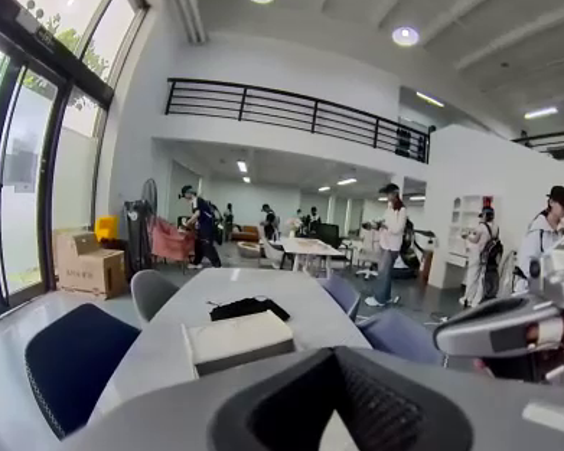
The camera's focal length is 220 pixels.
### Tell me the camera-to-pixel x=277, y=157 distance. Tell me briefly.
Around 15.9 feet.

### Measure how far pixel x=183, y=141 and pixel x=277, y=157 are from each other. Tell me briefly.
The distance is about 6.6 feet.

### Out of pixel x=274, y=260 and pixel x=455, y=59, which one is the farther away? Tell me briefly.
Pixel x=455, y=59, by depth.

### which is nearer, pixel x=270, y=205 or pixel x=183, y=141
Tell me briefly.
That would be pixel x=183, y=141.

